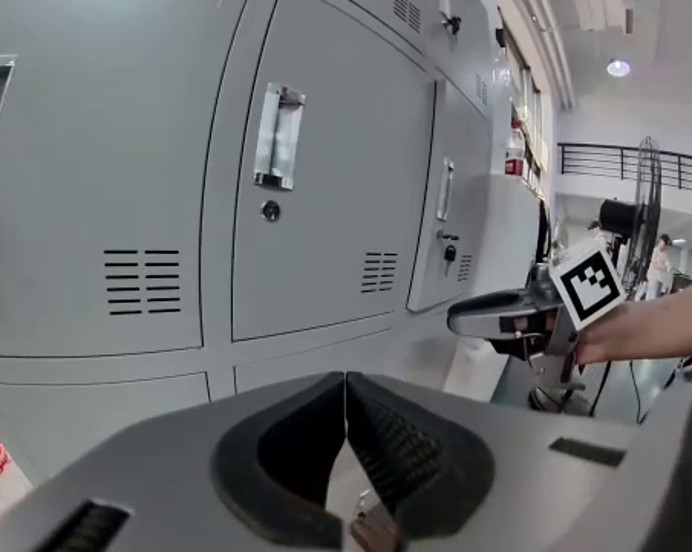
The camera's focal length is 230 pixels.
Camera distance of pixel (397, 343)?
Looks like 0.426 meters.

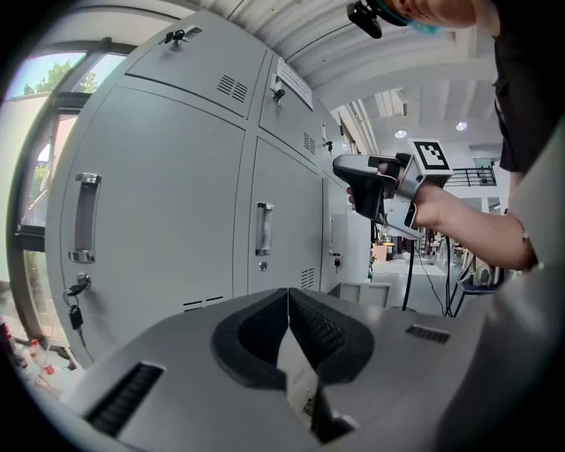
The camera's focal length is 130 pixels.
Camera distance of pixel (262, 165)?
Looks like 0.270 meters.

